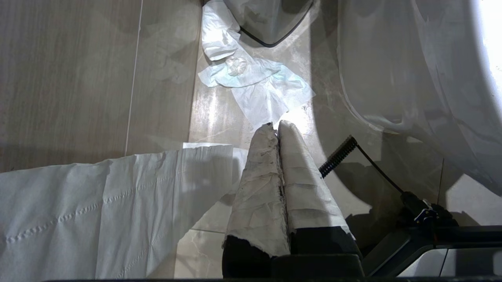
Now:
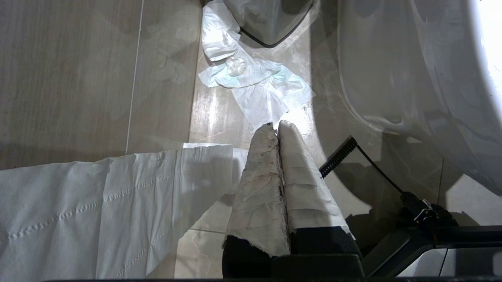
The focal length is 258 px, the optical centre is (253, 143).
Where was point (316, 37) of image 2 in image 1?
[316, 37]
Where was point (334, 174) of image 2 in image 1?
[334, 173]
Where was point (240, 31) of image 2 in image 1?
[240, 30]
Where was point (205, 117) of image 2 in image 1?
[205, 116]
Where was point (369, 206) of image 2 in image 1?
[369, 206]
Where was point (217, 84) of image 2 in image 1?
[217, 84]
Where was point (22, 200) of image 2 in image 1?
[21, 203]
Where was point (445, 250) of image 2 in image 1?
[446, 250]
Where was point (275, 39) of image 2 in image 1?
[275, 39]
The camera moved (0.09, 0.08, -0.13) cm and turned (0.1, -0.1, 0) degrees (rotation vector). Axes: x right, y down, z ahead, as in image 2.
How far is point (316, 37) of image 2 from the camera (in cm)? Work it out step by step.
In image 1: (316, 37)
Lens distortion: small
With the camera's turn undone = (316, 37) rotated by (-0.1, 0.1, 0) degrees = (316, 37)
Disparity in x = 316 − 316 = 0 px, too small to triangulate
Depth by eye ≈ 62.5 cm
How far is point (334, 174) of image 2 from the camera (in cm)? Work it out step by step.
In image 1: (334, 173)
Lens distortion: small
With the camera's turn undone = (334, 173) rotated by (-0.1, 0.1, 0) degrees = (335, 173)
Disparity in x = 335 − 334 = 1 px, too small to triangulate
Depth by eye ≈ 62.3 cm
